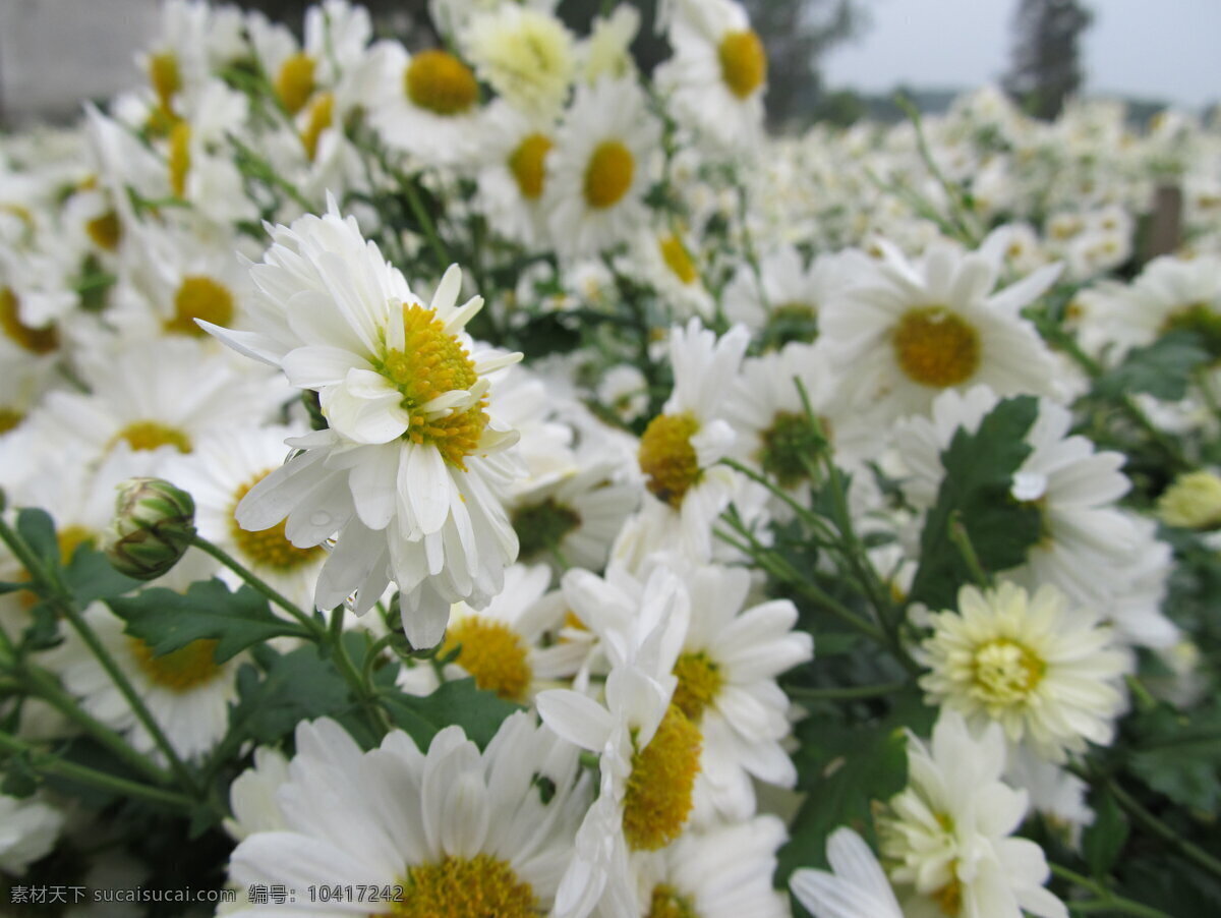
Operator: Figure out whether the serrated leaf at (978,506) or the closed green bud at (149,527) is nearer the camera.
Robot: The closed green bud is nearer.
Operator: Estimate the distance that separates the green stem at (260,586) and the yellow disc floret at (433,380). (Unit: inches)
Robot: Roughly 1.2in in a straight line.
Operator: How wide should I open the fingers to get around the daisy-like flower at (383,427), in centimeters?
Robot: Looks like 3.8cm.
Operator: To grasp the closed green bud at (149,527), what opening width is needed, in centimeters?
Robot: Looks like 0.8cm.
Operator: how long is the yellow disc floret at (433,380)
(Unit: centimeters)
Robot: Probably 1.6cm.
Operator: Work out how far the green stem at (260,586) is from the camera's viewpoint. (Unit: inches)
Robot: The green stem at (260,586) sits about 4.0in away.
